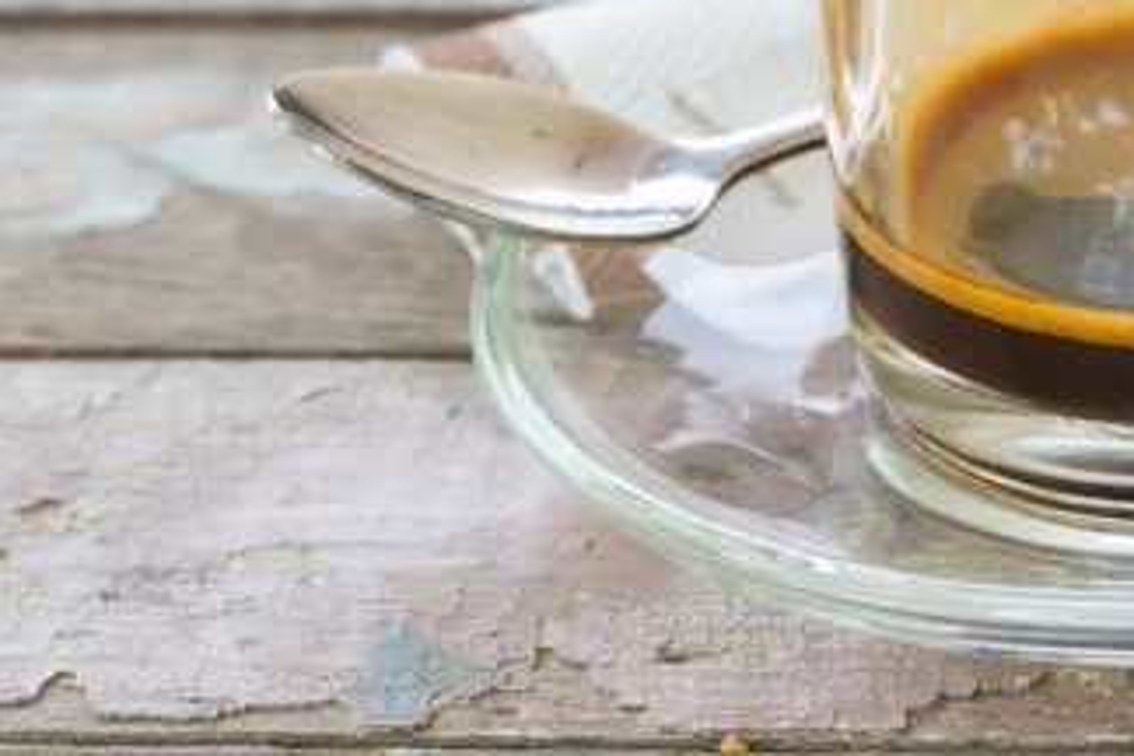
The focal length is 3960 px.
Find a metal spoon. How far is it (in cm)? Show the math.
Position in the image: (519, 155)
Endpoints: (274, 113), (813, 141)
Span in pixels = √((813 - 274)² + (141 - 113)²) = 540 px
Actual span ≈ 4.9 cm
Distance from the camera = focal length · actual span / span in pixels = 3960 · 4.9 / 540 = 35.9 cm
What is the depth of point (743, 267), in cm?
36.6
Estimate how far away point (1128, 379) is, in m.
0.315
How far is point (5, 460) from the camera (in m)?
0.348
